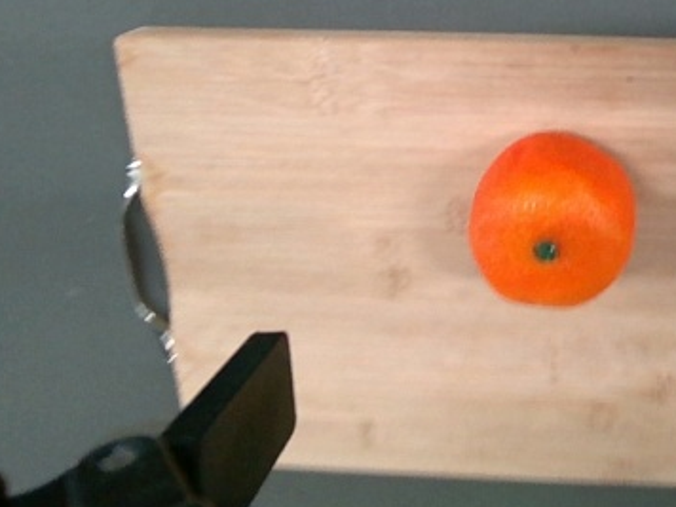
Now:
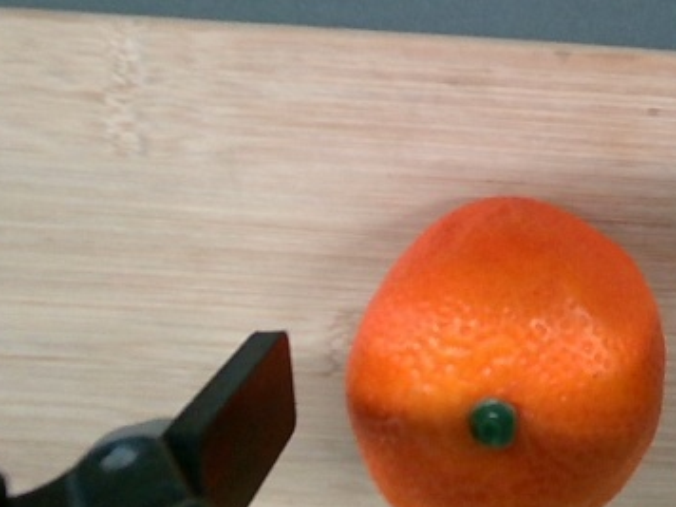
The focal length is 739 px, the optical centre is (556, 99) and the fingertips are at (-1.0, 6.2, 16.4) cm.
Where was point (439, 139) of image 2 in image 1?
[505, 99]
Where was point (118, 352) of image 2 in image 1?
[329, 223]
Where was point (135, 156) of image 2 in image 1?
[330, 115]
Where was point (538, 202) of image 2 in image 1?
[563, 132]
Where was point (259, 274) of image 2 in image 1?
[405, 178]
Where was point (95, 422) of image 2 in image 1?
[320, 261]
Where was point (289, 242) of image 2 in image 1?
[422, 159]
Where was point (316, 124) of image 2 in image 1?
[433, 93]
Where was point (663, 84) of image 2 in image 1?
[635, 63]
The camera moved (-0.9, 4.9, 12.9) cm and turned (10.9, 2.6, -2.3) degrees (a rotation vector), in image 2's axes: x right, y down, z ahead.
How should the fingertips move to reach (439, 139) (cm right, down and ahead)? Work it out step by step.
In image 1: (505, 99)
Lens distortion: small
Without the rotation = (505, 99) rotated by (-10.9, -2.6, 2.3) degrees = (467, 239)
Disparity in y = 239 - 139 = 100 px
Pixels from centre = 239 - 99 = 140 px
Depth = (focal length · move down - pixels from centre · move ahead) / disparity = (739 · 4.9 - 140 · 12.9) / 100 = (3621.1 - 1806) / 100 = 1815.1 / 100 = 18.2 cm
Right of the camera = (x - centre x) · depth / focal length = (439 - 556) · 18.2 / 739 = -2.9 cm
Down from the camera = (y - centre y) · depth / focal length = (139 - 99) · 18.2 / 739 = 1.0 cm
From the fingertips = (right, down, depth) - fingertips = (-2.9, 1.0, 18.2) - (-1.0, 6.2, 16.4) = (-1.9, -5.2, 1.8) cm
Would closing now pinch that exact spot? no
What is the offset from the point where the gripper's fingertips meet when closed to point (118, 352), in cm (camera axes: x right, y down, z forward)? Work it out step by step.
In image 1: (329, 223)
Lens distortion: small
Without the rotation = (329, 223) rotated by (-10.9, -2.6, 2.3) degrees = (271, 367)
Disparity in x = 271 - 118 = 153 px
Pixels from centre = 271 - 556 = -285 px
Depth = (focal length · move right - pixels from centre · move ahead) / disparity = (739 · (-0.9) - (-285) · 12.9) / 153 = (-665.1 - (-3676.5)) / 153 = 3011.4 / 153 = 19.7 cm
Right of the camera = (x - centre x) · depth / focal length = (118 - 556) · 19.7 / 739 = -11.7 cm
Down from the camera = (y - centre y) · depth / focal length = (352 - 99) · 19.7 / 739 = 6.7 cm
From the fingertips = (right, down, depth) - fingertips = (-11.7, 6.7, 19.7) - (-1.0, 6.2, 16.4) = (-10.7, 0.5, 3.3) cm
Would closing now pinch that exact spot? no
